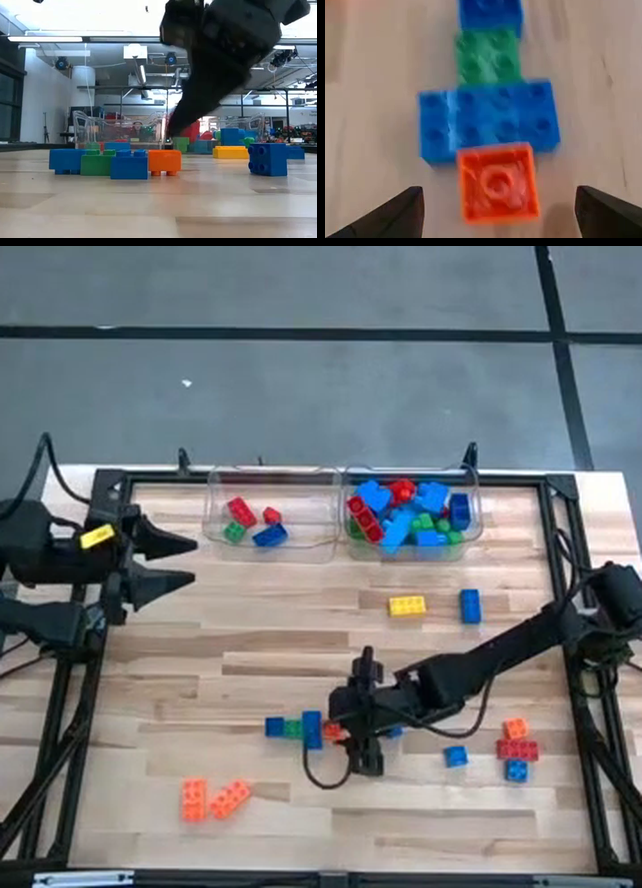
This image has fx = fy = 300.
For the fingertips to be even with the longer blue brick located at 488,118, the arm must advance 3.9 centimetres.
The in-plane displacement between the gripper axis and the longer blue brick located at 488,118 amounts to 0.4 centimetres left and 1.9 centimetres up.
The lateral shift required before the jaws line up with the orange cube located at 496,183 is 0.1 centimetres left.
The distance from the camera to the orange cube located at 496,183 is 13.3 centimetres.
